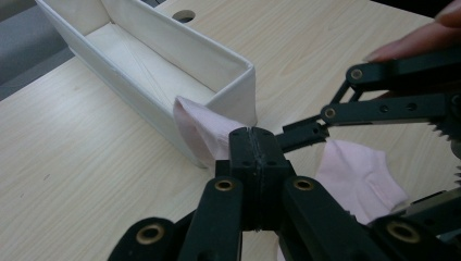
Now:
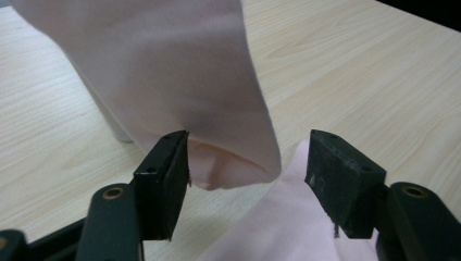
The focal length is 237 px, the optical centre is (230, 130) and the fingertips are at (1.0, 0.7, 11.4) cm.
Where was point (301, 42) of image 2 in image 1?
[304, 54]
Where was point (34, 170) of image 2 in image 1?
[154, 200]
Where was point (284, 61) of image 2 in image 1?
[295, 75]
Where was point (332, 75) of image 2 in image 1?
[334, 80]
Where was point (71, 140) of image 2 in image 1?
[167, 174]
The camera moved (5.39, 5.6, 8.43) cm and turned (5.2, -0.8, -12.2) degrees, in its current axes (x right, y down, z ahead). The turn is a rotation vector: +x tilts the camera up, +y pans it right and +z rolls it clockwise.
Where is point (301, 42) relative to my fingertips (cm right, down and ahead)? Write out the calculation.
Match in image 1: (304, 54)
Lens distortion: small
Corrected for the turn = (304, 54) rotated by (-5.2, 0.8, 12.2) degrees = (318, 94)
Parallax in y = 94 - 42 = 52 px
Pixels from centre = 94 - 130 = -36 px
Depth = (focal length * move down - pixels from centre * move ahead) / parallax = (237 * 5.6 - (-36) * 8.43) / 52 = (1327.2 - (-303.48)) / 52 = 1630.68 / 52 = 31.4 cm
Right of the camera = (x - centre x) * depth / focal length = (301 - 230) * 31.4 / 237 = 9.4 cm
Down from the camera = (y - centre y) * depth / focal length = (42 - 130) * 31.4 / 237 = -11.7 cm
From the fingertips = (right, down, depth) - fingertips = (9.4, -11.7, 31.4) - (1.0, 0.7, 11.4) = (8.4, -12.4, 20.0) cm
Would the fingertips close on that exact spot? no
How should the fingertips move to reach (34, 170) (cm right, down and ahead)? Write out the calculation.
Match in image 1: (154, 200)
Lens distortion: small
Corrected for the turn = (154, 200) rotated by (-5.2, 0.8, 12.2) degrees = (140, 206)
Parallax in x = 140 - 34 = 106 px
Pixels from centre = 140 - 230 = -90 px
Depth = (focal length * move right - pixels from centre * move ahead) / parallax = (237 * 5.39 - (-90) * 8.43) / 106 = (1277.43 - (-758.7)) / 106 = 2036.13 / 106 = 19.2 cm
Right of the camera ~ -16.1 cm
Down from the camera ~ 3.2 cm
From the fingertips = (right, down, depth) - fingertips = (-16.1, 3.2, 19.2) - (1.0, 0.7, 11.4) = (-17.1, 2.5, 7.8) cm
Would the fingertips close on that exact spot? no
